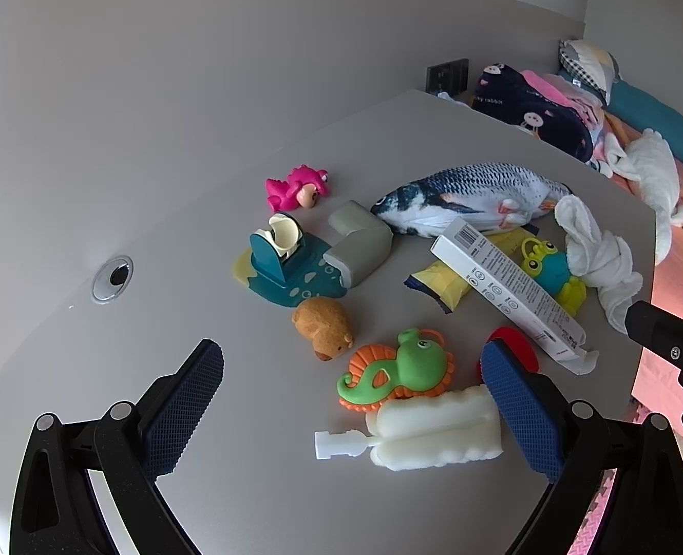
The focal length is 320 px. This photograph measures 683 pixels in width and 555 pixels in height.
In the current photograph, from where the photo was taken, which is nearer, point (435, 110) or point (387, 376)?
point (387, 376)

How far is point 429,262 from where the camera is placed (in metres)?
0.273

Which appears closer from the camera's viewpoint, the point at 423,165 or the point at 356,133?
the point at 423,165

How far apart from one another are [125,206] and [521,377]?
384 millimetres

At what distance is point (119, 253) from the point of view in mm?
309

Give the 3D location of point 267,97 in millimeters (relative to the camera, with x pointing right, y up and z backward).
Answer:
(-96, 225, -346)

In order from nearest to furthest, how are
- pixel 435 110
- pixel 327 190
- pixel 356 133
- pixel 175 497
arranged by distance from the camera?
pixel 175 497 → pixel 327 190 → pixel 356 133 → pixel 435 110

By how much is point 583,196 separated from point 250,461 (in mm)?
466

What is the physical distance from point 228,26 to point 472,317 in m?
0.385

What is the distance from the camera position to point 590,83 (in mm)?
1064

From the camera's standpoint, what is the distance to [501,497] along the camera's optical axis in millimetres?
154

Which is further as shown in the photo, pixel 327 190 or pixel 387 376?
pixel 327 190

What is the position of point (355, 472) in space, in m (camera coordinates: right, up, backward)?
(0.008, -0.127, -0.178)

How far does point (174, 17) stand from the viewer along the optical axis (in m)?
0.204

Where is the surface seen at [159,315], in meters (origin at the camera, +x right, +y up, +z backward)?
(-0.168, -0.037, -0.258)

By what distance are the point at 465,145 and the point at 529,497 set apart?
41.8 cm

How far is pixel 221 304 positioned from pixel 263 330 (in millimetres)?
49

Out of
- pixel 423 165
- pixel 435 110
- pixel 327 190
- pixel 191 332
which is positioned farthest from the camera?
pixel 435 110

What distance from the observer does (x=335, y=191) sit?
0.341 m

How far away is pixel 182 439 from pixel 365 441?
125 millimetres

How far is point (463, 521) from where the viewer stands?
0.489ft

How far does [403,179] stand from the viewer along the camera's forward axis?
0.348 m

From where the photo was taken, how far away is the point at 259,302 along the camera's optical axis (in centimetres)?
26.1
